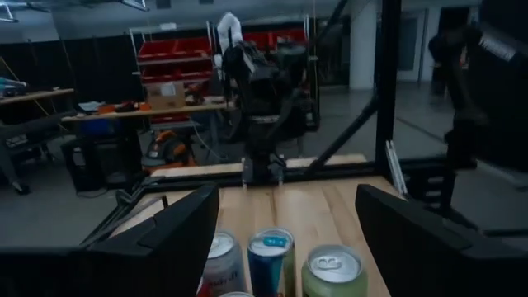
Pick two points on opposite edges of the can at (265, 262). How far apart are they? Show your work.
Physical size: about 5.0 cm
Edge pixels: (248, 262), (294, 262)
Size in pixels = 294 - 248 = 46 px
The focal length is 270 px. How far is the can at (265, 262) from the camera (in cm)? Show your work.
Distance from the camera = focal length * physical size / size in pixels = 270 * 5.0 / 46 = 29.3 cm
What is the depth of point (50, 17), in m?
4.870
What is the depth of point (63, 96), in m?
3.825
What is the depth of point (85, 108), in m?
3.047
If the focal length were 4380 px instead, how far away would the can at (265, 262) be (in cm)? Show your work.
Distance from the camera = focal length * physical size / size in pixels = 4380 * 5.0 / 46 = 476.1 cm
